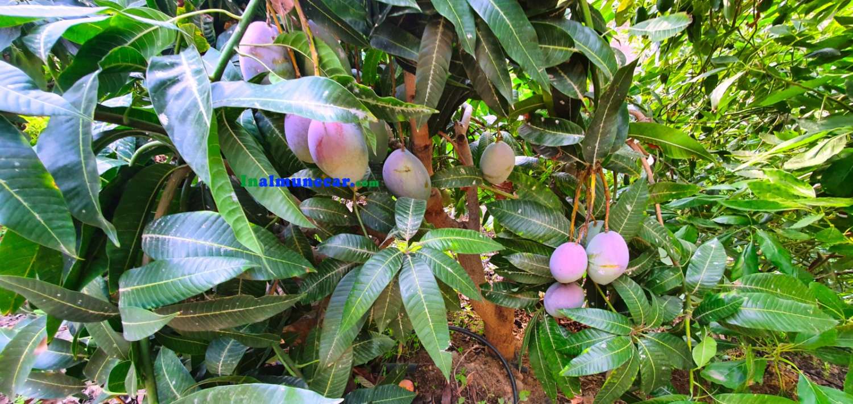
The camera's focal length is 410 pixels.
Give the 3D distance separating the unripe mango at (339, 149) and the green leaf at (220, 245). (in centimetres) About 19.6 centimetres.
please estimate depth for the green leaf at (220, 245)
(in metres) The green leaf at (220, 245) sits about 0.525 metres away.
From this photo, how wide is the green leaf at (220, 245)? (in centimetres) Just about 5.2 centimetres.
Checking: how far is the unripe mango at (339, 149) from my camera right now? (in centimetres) 56.2 centimetres or so.
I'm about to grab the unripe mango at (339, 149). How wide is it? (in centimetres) Approximately 8.0 centimetres.
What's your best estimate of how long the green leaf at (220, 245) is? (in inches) Probably 8.8 inches.
